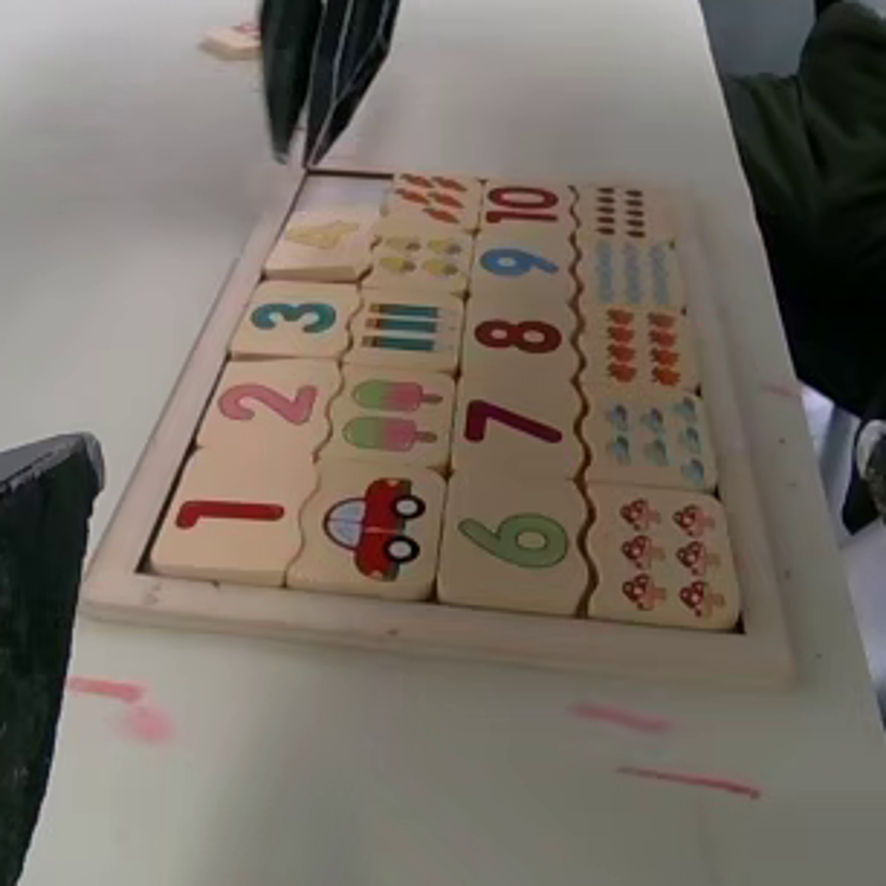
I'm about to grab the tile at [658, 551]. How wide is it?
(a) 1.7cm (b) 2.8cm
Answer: (b) 2.8cm
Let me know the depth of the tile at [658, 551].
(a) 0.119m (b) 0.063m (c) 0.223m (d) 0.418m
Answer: (c) 0.223m
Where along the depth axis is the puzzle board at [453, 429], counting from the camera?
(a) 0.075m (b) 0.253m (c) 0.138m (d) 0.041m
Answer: (b) 0.253m
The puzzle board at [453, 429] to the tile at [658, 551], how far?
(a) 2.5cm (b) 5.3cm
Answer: (b) 5.3cm
